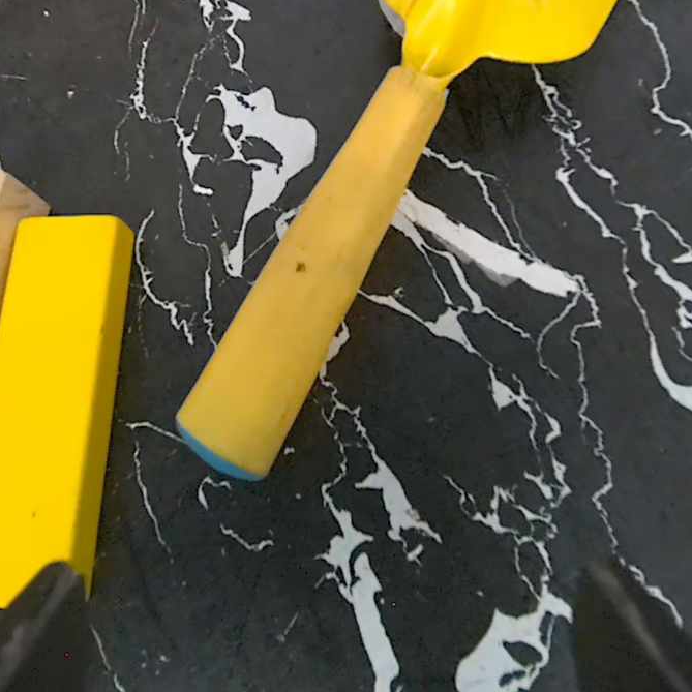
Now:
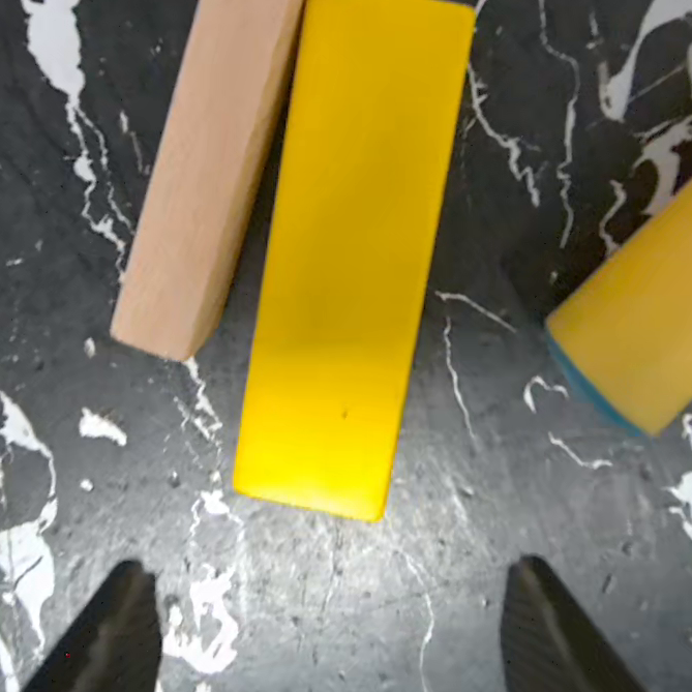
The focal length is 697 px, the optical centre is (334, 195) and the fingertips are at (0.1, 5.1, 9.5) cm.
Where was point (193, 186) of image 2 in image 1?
out of view
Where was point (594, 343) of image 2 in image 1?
[192, 405]
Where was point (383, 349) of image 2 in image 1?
[58, 451]
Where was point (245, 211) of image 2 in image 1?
out of view
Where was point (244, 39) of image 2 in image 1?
out of view
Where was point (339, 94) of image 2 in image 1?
[29, 280]
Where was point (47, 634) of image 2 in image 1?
out of view
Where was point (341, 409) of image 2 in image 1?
[31, 511]
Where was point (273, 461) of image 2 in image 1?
out of view
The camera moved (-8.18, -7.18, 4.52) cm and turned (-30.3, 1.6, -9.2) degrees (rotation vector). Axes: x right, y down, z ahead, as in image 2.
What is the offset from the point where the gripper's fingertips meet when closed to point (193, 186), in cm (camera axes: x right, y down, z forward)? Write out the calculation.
In image 1: out of view, so can't triangulate
Depth: about 11.8 cm
Right of the camera = (x - centre x) * depth / focal length = (193 - 334) * 11.8 / 697 = -2.4 cm
Down from the camera = (y - centre y) * depth / focal length = (186 - 195) * 11.8 / 697 = -0.2 cm
From the fingertips = (right, down, depth) - fingertips = (-2.4, -0.2, 11.8) - (0.1, 5.1, 9.5) = (-2.5, -5.3, 2.3) cm
Between the fingers? no
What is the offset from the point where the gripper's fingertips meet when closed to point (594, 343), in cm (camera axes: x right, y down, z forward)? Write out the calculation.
In image 1: (192, 405)
Lens distortion: small
Corrected for the turn = (192, 405) rotated by (30.3, -1.6, 9.2) degrees = (171, 2)
Disparity in x = 171 - 594 = -423 px
Pixels from centre = 171 - 334 = -163 px
Depth = (focal length * move right - pixels from centre * move ahead) / disparity = (697 * (-8.18) - (-163) * 4.52) / (-423) = (-5701.46 - (-736.76)) / (-423) = -4964.7 / (-423) = 11.7 cm
Right of the camera: about 4.4 cm
Down from the camera: about 2.3 cm
From the fingertips = (right, down, depth) - fingertips = (4.4, 2.3, 11.7) - (0.1, 5.1, 9.5) = (4.3, -2.8, 2.2) cm
Between the fingers? no
